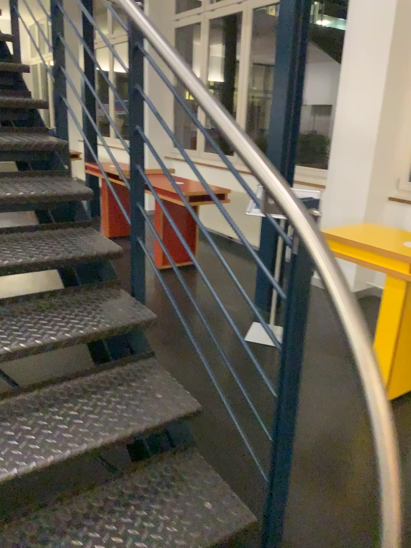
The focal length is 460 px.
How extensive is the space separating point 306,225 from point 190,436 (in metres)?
0.92

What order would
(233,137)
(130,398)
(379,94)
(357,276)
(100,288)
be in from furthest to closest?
(357,276)
(379,94)
(100,288)
(130,398)
(233,137)

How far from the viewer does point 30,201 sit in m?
1.89

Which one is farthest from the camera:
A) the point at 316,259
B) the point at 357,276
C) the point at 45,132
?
the point at 357,276

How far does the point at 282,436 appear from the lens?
3.81 ft

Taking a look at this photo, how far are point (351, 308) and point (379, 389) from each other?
15cm

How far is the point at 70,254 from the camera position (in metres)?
1.68

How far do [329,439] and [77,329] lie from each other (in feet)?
4.80

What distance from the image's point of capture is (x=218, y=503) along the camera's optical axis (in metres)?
1.24

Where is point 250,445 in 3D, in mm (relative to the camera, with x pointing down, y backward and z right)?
(829, -2133, 214)

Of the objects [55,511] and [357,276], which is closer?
[55,511]

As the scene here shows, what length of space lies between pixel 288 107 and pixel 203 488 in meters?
2.76

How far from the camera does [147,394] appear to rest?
1.42m

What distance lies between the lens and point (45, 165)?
84.6 inches

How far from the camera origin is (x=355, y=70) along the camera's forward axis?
370 cm

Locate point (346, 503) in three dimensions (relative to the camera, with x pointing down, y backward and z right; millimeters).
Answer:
(976, -1895, 590)

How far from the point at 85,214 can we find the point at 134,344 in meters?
0.68

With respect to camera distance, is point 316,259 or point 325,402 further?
point 325,402

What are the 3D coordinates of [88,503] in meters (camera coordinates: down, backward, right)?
(0.63, -1.23, -0.31)

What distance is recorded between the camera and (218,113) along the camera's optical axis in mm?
1055

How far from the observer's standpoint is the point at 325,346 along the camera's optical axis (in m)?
3.13

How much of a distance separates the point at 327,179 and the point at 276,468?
346 cm
